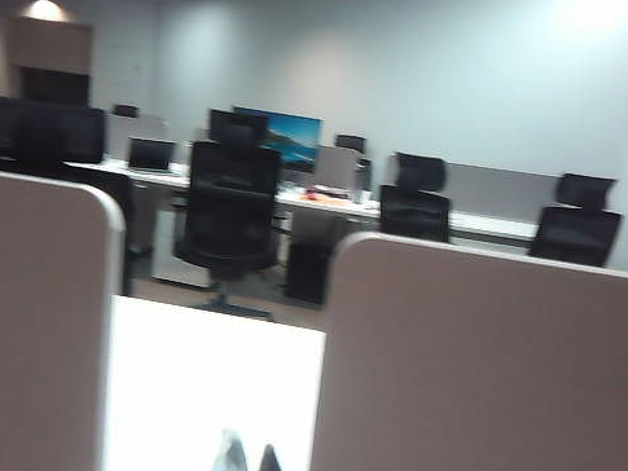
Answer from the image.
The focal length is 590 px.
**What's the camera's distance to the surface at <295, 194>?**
Roughly 13.0 ft.

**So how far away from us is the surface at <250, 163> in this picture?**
It's roughly 9.7 ft from the lens.

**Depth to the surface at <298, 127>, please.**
The depth is 13.1 ft.

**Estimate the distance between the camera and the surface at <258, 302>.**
12.7 ft from the camera.

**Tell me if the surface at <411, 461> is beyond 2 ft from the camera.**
no

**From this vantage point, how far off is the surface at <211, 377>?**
Estimated at 3.2 ft.

